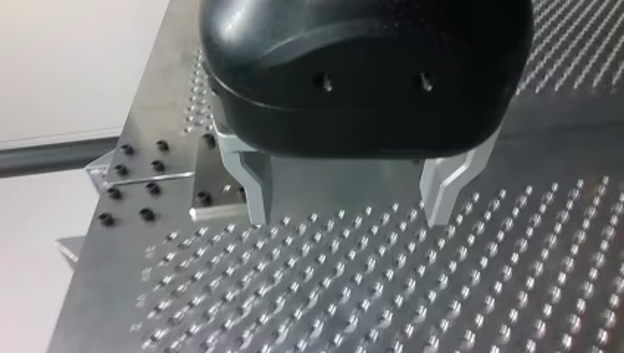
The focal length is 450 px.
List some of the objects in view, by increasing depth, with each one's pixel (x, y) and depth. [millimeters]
- black screw: [106, 219]; 327 mm
- black screw: [147, 215]; 329 mm
- black screw: [205, 199]; 329 mm
- metal block: [214, 186]; 345 mm
- black screw: [114, 193]; 350 mm

